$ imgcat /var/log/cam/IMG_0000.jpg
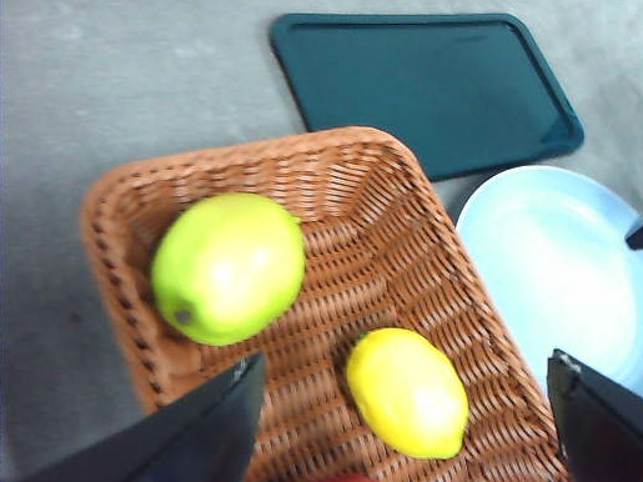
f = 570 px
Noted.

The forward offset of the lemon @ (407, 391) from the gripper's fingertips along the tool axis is 5.9 in.
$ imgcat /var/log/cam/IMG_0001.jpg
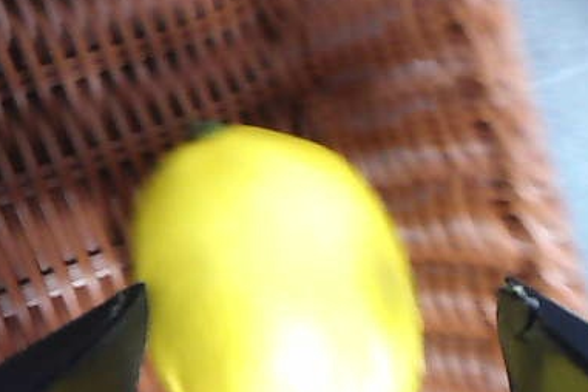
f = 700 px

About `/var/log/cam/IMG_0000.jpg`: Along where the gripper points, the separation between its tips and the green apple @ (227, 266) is 5.9 in.
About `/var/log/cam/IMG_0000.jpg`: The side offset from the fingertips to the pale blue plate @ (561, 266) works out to 4.9 in to the right.
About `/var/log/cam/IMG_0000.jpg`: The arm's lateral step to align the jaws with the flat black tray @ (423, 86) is 0.5 in to the right.
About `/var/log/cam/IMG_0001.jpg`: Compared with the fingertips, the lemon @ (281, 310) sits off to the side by 0.4 in to the left.
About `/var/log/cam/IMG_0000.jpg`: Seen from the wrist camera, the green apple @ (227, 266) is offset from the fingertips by 3.5 in to the left.
